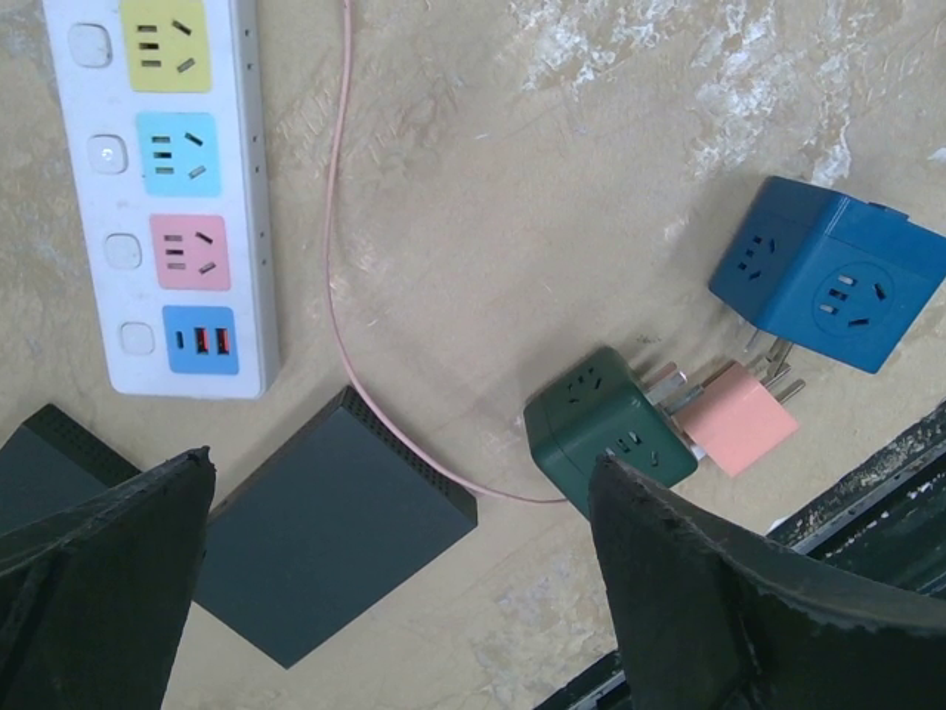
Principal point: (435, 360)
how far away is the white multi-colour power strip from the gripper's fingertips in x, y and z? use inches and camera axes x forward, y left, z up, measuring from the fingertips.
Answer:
(4.2, 4.2, 5.7)
